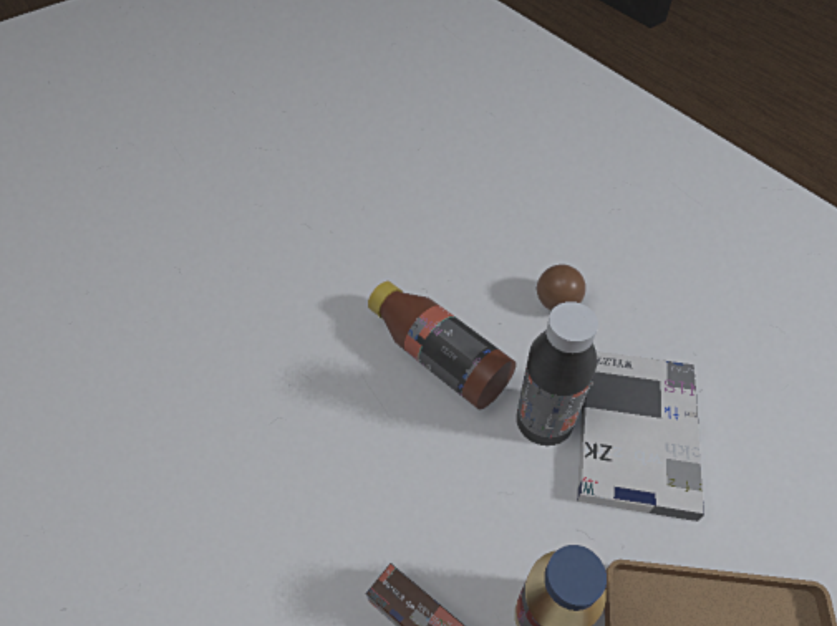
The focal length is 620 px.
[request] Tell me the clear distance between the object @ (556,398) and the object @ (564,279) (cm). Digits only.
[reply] 7.4
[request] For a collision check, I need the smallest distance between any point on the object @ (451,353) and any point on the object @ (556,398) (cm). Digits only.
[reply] 1.7
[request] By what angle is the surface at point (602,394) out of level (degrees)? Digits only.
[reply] 0
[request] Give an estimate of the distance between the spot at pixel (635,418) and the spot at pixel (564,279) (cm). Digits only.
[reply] 12.8
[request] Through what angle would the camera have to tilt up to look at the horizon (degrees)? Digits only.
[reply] 53
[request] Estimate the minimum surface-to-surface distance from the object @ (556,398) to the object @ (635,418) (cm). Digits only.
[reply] 0.5
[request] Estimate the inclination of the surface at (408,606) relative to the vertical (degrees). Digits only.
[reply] 90
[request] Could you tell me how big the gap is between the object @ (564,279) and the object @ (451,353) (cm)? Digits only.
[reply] 6.9
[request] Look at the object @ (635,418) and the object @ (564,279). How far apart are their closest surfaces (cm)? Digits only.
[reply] 4.1
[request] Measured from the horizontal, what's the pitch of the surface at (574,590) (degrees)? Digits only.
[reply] 0
